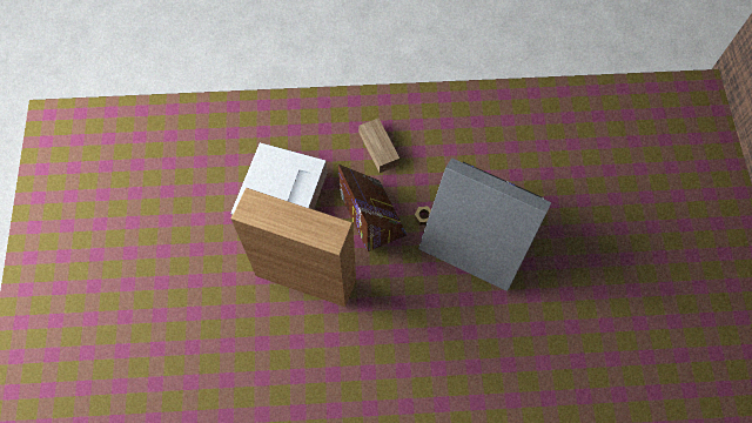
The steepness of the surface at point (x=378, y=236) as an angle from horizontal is 90 deg.
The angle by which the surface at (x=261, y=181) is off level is 0 deg.
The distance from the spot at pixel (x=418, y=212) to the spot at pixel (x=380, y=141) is 9.9cm.
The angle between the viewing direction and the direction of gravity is 24 deg.
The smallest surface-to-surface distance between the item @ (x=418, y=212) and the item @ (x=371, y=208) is 1.7cm.
